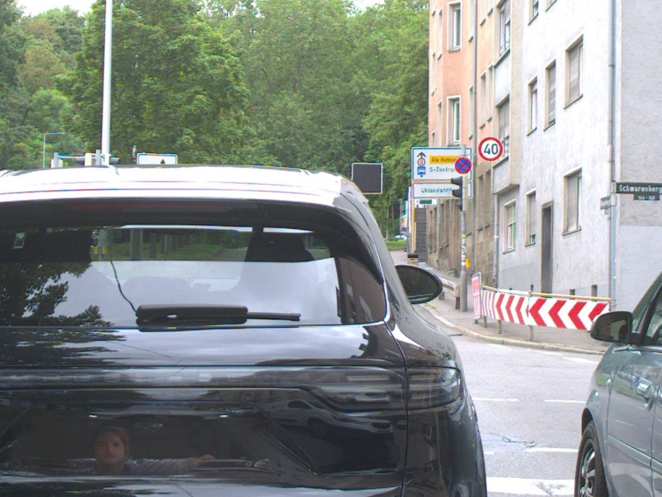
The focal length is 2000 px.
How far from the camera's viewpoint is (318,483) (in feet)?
16.8

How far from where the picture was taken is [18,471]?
5.18 meters

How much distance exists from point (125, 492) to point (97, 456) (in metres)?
0.12

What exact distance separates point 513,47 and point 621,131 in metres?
16.3

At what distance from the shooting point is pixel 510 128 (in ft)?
178

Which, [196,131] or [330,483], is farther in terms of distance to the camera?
[196,131]

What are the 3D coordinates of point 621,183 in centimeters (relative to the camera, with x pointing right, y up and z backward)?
(551, 123, -3819)

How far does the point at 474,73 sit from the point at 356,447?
2361 inches

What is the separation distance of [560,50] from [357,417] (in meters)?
42.0

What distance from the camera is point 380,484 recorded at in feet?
17.2

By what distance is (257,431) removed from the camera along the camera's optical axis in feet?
17.0

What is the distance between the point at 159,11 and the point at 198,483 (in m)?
57.2

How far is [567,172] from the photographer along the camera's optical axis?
45.3m

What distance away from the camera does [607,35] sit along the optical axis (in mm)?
39955

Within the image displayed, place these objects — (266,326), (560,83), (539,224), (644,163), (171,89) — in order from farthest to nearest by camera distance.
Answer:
(171,89)
(539,224)
(560,83)
(644,163)
(266,326)

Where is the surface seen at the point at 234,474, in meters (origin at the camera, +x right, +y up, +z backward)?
(-0.25, -0.59, -5.24)

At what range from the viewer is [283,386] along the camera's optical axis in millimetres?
5328

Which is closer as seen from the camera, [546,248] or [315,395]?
[315,395]

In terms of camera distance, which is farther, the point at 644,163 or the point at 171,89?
the point at 171,89

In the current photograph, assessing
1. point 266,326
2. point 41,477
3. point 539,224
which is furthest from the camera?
point 539,224

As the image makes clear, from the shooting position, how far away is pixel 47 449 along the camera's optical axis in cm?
543

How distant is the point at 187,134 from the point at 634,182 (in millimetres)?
29491

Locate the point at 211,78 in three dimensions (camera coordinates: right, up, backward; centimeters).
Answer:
(-382, 542, -6408)
